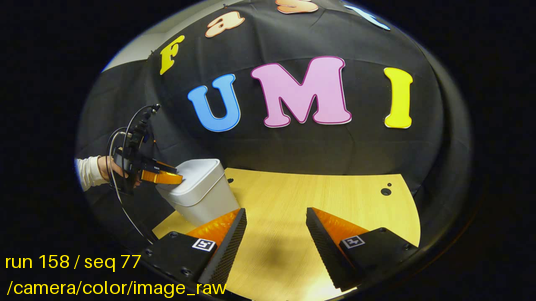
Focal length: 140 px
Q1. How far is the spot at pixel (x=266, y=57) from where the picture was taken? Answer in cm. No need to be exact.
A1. Approximately 40 cm.

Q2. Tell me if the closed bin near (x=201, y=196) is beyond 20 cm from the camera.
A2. Yes.

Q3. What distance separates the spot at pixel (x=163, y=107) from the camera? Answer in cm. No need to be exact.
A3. Approximately 75 cm.

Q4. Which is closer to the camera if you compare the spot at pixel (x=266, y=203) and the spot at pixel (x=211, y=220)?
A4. The spot at pixel (x=211, y=220).

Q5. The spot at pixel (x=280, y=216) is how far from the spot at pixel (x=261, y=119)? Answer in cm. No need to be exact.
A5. Approximately 50 cm.

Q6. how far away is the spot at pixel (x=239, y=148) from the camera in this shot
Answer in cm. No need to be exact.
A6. Approximately 76 cm.

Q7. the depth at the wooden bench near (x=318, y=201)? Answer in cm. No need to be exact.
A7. Approximately 54 cm.

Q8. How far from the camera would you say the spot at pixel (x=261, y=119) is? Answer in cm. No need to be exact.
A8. Approximately 59 cm.

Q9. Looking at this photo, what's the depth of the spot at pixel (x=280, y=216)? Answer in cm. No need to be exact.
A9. Approximately 51 cm.

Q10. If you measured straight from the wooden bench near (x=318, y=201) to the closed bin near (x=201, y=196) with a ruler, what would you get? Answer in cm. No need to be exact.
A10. Approximately 48 cm.

